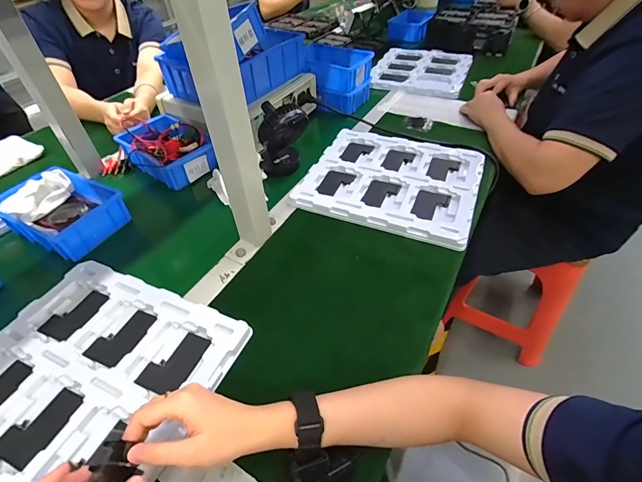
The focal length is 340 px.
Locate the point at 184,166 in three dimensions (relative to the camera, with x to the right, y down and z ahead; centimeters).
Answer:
(-27.5, -15.0, 69.3)

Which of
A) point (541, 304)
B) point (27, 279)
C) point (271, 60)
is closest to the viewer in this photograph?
point (27, 279)

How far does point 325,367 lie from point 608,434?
10.86 inches

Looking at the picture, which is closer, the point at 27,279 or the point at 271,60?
the point at 27,279

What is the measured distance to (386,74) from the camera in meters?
1.028

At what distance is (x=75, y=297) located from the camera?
50.6 cm

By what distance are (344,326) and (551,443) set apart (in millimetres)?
264

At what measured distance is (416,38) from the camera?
4.075 ft

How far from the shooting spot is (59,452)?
1.178 feet

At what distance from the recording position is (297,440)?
0.315 metres

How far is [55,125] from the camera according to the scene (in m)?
0.654

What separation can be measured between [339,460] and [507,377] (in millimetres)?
1099

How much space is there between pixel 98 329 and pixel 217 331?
166 millimetres

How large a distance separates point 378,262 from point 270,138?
309mm

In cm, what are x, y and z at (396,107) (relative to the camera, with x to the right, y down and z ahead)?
(20.0, -35.3, 90.9)

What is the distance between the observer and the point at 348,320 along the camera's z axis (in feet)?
1.596

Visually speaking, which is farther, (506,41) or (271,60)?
(506,41)

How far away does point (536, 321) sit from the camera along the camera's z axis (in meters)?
1.092

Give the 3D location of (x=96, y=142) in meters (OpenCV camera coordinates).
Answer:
(-0.554, -0.244, 0.850)

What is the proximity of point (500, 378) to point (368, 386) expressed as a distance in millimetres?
1066

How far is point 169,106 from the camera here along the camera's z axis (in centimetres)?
78.0

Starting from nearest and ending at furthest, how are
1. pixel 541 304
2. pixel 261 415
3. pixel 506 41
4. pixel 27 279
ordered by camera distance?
pixel 261 415, pixel 27 279, pixel 541 304, pixel 506 41

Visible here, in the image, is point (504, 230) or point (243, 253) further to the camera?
point (504, 230)
